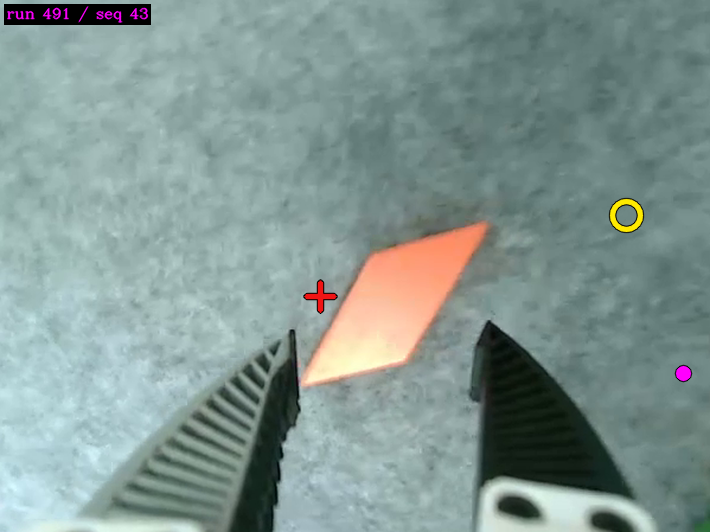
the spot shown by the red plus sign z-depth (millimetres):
181
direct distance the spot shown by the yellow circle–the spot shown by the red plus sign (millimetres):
98
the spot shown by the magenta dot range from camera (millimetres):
173
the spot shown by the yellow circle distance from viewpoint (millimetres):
164
